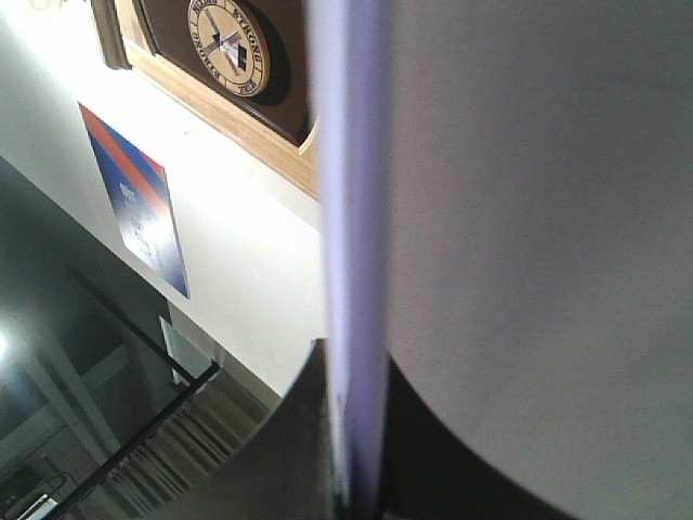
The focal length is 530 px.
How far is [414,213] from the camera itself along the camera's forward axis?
51.2cm

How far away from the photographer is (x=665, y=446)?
1.620 feet

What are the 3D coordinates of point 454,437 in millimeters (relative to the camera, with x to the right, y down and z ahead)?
(15, 27, 77)

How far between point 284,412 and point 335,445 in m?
0.011

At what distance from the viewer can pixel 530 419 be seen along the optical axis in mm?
568

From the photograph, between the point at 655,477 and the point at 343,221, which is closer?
the point at 343,221

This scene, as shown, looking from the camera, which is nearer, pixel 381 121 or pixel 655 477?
pixel 381 121

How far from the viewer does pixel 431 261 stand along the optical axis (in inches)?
21.07

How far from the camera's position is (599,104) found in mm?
371

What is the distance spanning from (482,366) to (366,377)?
49.9 cm

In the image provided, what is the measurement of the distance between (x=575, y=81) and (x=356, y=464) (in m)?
0.359

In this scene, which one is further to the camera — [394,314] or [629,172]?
[394,314]

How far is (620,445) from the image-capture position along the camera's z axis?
1.710 ft

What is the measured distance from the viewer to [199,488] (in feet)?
0.207

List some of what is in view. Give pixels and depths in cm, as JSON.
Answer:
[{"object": "paper", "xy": [541, 217], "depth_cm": 44.8}]

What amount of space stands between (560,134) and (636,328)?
177mm

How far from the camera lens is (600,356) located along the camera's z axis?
0.481 meters

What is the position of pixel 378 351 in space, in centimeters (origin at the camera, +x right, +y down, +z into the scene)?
(0.6, 2.1, 10.7)
